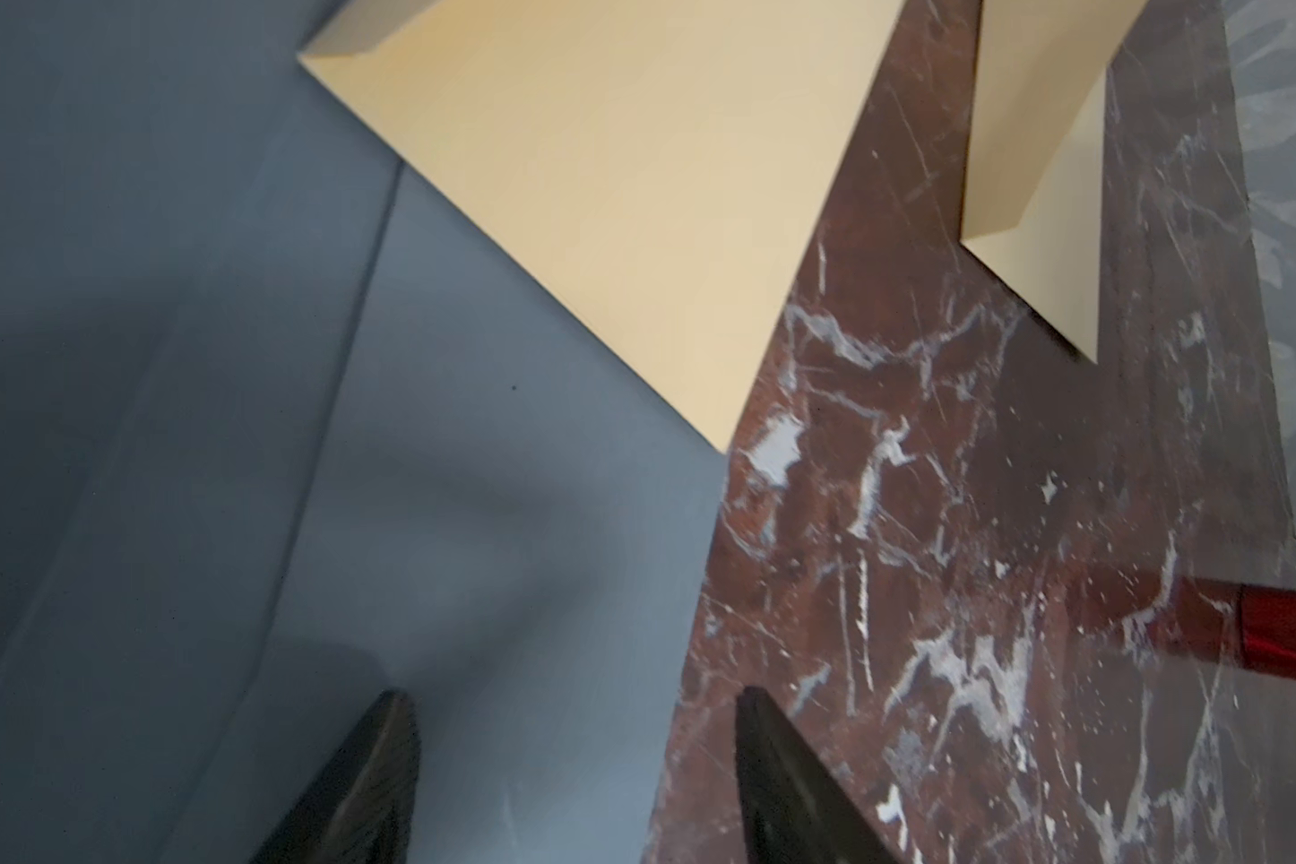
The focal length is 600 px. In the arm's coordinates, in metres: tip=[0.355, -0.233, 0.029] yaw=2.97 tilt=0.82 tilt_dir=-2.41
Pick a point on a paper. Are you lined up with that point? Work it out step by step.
Paper: at (612, 45)
Where the gripper would land if lowered vertically: (522, 688)
Gap right in the image ~ 0.019 m
Gap up in the image ~ 0.124 m
Image right, in the arm's axes = (cos(yaw), sin(yaw)) = (cos(2.97), sin(2.97)) = (-0.985, 0.171)
Image up, in the arm's axes = (-sin(yaw), cos(yaw)) = (-0.171, -0.985)
Move = gap right * image right + gap up * image up = 0.019 * (-0.985, 0.171) + 0.124 * (-0.171, -0.985) = (-0.040, -0.119) m
Target = tip + move = (0.355, -0.233) + (-0.040, -0.119) = (0.315, -0.352) m
Length of the move = sqrt((-0.040)**2 + (-0.119)**2) = 0.126 m
Lined up (within 0.02 m)? 0.126 >= 0.02, so no
